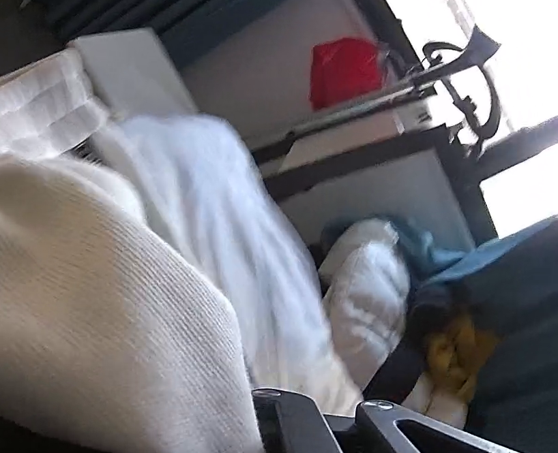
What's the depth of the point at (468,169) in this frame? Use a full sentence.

The distance between the camera and the point at (468,169) comes out to 162 cm.

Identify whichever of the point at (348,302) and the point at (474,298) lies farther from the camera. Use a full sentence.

Between the point at (348,302) and the point at (474,298), the object deeper in the scene is the point at (474,298).

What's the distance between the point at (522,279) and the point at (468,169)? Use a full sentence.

From the point at (522,279) to the point at (468,169) it is 41 cm.

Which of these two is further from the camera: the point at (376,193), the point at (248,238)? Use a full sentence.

Of the pair the point at (376,193) and the point at (248,238), the one farther out is the point at (376,193).

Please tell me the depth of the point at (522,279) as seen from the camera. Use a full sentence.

Measured from the camera, the point at (522,279) is 144 cm away.

